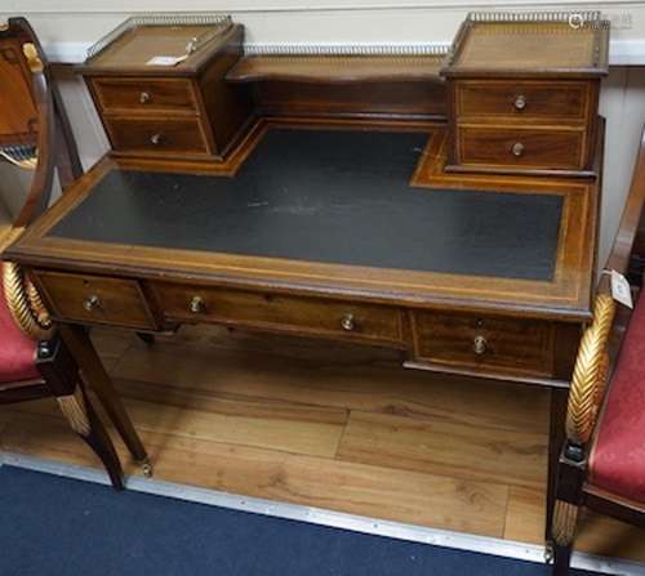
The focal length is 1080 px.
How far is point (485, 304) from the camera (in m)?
1.738
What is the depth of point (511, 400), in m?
2.534
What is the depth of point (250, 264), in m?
1.878
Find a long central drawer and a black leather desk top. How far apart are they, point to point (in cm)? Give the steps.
Long central drawer: pixel (280, 312), depth ≈ 193.0 cm
Black leather desk top: pixel (325, 209), depth ≈ 197.3 cm
Difference across the image ≈ 20.4 cm
Depth difference = 197.3 - 193.0 = 4.3 cm
Total distance = √(difference across the image² + depth difference²) = √(20.4² + 4.3²) = 20.8 cm
